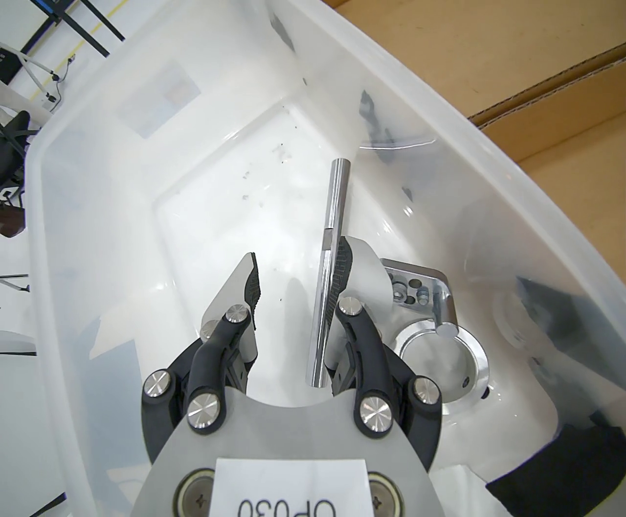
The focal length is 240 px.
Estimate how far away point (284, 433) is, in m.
0.056
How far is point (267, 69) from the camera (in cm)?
21.3
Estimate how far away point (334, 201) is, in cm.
16.3
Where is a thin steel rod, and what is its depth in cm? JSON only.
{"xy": [334, 215], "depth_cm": 16.2}
